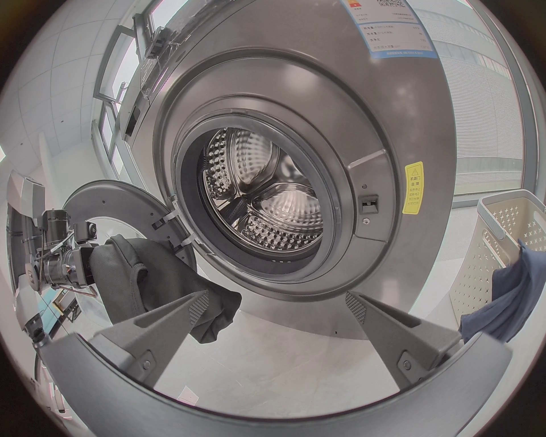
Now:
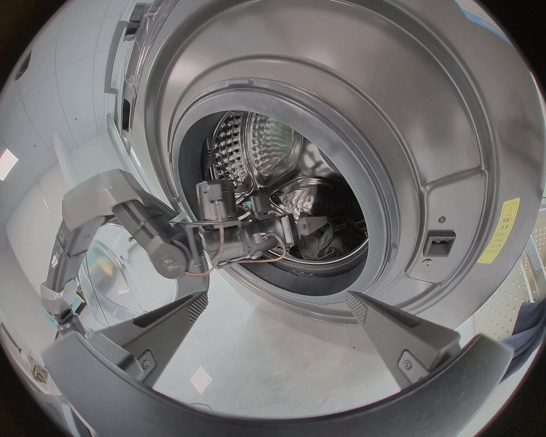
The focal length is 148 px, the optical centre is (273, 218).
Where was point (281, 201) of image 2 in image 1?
[261, 207]
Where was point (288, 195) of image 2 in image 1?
[267, 200]
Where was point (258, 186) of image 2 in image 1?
[241, 193]
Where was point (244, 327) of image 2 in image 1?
[230, 329]
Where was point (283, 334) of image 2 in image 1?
[269, 331]
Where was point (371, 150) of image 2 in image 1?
[312, 149]
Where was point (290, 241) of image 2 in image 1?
moved
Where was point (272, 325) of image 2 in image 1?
[258, 324]
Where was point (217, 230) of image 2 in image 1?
moved
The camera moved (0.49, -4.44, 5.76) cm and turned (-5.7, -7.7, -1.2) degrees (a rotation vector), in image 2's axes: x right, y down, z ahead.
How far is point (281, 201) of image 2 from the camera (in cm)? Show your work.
Same point in image 1: (261, 207)
Lens distortion: small
Without the rotation = (261, 207) rotated by (5.7, 7.7, 1.2) degrees = (281, 192)
Disparity in y = 192 - 201 = -9 px, too small to triangulate
Depth ≈ 53.3 cm
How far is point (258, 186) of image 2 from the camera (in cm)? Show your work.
Same point in image 1: (241, 193)
Lens distortion: small
Without the rotation = (241, 193) rotated by (5.7, 7.7, 1.2) degrees = (262, 178)
Disparity in y = 178 - 186 = -8 px, too small to triangulate
Depth ≈ 53.6 cm
